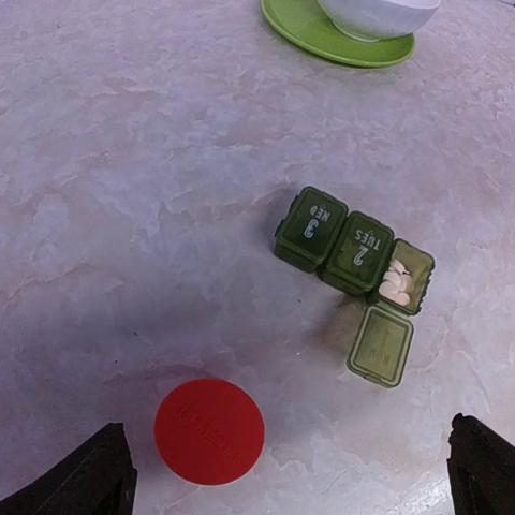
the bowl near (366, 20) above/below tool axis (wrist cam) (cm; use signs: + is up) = 14.5
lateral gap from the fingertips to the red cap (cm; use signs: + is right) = -3.5
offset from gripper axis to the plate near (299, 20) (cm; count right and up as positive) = [1.4, 15.0]
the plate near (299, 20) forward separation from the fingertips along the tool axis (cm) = 30.4
